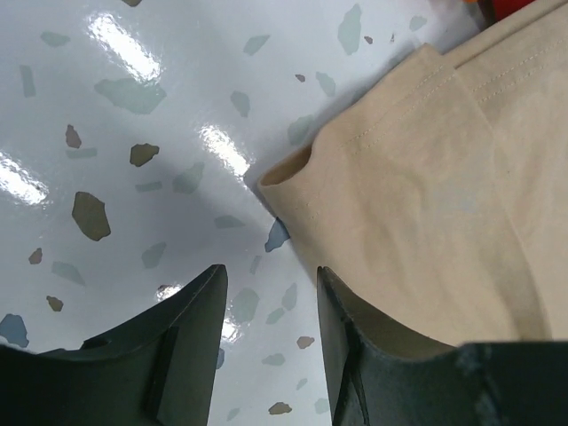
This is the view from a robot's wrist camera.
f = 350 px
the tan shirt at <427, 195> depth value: 7.9in
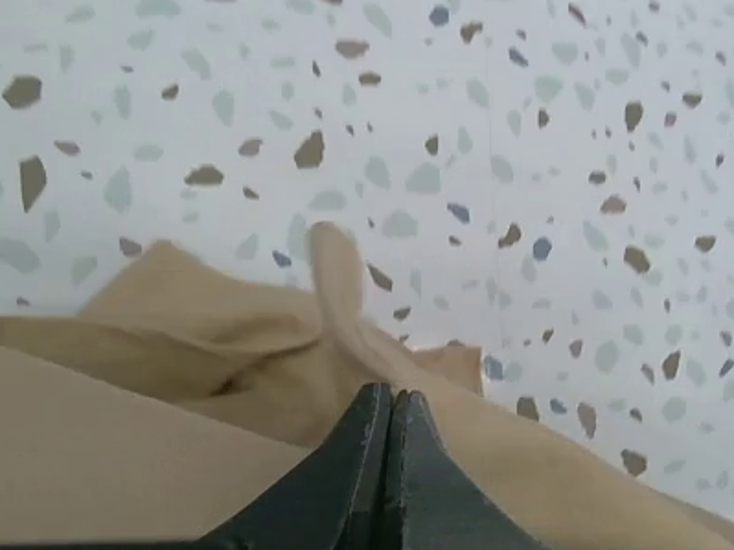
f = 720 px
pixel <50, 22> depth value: 14.5in
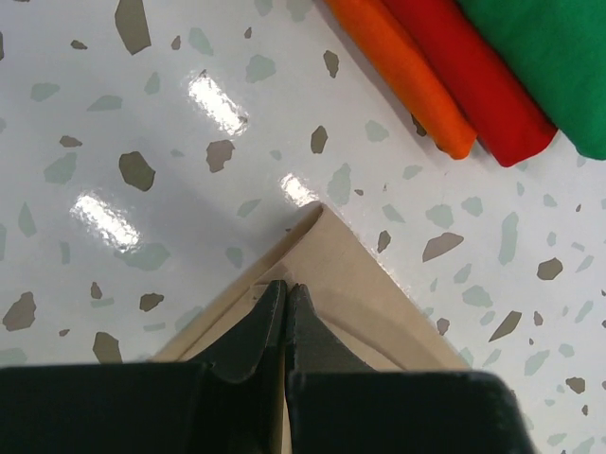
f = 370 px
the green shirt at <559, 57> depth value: 5.6in
